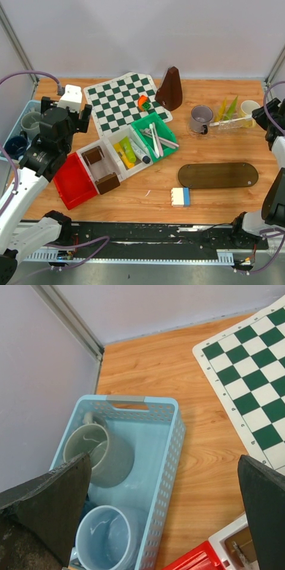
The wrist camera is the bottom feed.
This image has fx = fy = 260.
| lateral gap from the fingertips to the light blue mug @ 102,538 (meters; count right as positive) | -0.103 |
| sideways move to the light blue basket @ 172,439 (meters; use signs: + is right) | 0.010 |
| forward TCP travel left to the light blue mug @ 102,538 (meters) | 0.044 |
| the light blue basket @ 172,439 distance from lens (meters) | 0.404 |
